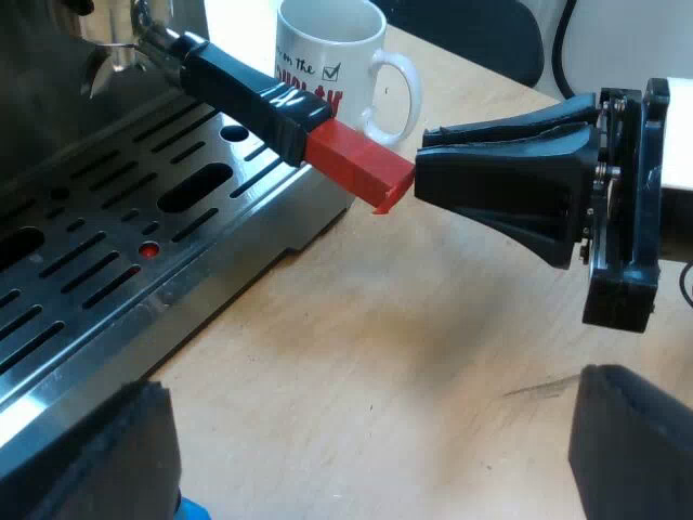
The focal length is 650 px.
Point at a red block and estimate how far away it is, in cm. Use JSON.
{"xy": [356, 161], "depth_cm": 27.4}
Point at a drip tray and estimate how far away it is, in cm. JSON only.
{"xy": [99, 270], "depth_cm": 34.8}
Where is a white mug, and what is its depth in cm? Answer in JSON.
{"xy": [331, 60], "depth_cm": 46.9}
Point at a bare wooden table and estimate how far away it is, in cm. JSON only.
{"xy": [412, 358], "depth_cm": 40.6}
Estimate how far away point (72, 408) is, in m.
0.308
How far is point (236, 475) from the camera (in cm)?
34.1
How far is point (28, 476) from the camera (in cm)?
8.5
